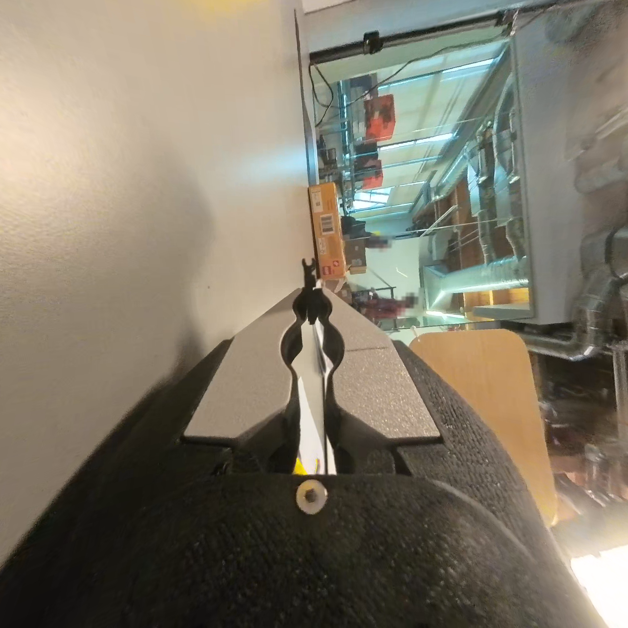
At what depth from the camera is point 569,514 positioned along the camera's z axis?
2.779m

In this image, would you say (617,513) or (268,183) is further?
(617,513)

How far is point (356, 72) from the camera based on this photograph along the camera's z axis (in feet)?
9.370

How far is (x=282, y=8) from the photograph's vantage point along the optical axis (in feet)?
1.157

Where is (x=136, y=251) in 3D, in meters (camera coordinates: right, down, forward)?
(-0.057, -0.020, 0.085)

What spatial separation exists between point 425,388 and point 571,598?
0.141ft

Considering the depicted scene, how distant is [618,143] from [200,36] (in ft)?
10.972

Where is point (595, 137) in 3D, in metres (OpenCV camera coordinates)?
(2.248, -1.410, 2.105)

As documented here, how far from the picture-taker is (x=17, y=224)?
0.055 m

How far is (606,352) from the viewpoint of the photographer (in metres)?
2.453

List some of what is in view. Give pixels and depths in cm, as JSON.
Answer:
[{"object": "orange carton", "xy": [328, 231], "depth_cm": 45.9}, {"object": "pale wall", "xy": [136, 170], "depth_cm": 8.8}]

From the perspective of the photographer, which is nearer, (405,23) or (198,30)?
(198,30)

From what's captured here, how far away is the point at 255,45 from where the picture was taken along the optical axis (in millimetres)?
225

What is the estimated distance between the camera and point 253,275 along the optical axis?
181 millimetres

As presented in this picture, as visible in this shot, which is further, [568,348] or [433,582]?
[568,348]

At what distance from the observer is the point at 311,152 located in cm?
52.6

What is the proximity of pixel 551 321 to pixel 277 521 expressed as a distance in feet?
10.909

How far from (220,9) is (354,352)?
225 millimetres
